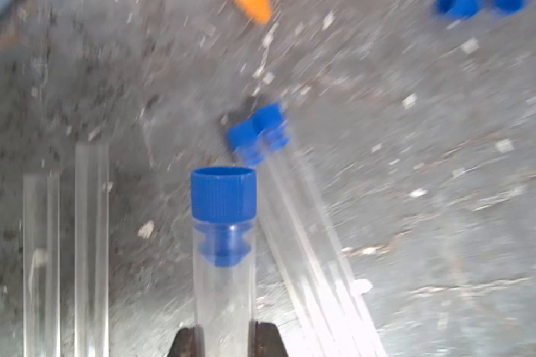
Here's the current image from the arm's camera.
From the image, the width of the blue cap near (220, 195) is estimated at 0.6 inches.
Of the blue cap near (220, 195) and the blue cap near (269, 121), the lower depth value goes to the blue cap near (220, 195).
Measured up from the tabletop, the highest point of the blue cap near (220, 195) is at 4.1 inches.
